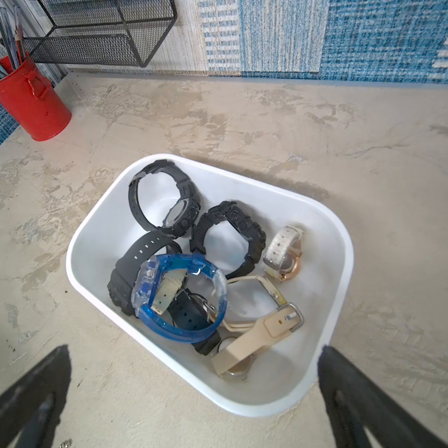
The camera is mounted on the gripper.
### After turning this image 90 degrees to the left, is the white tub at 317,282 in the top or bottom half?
Top.

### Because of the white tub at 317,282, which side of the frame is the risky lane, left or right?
Right.

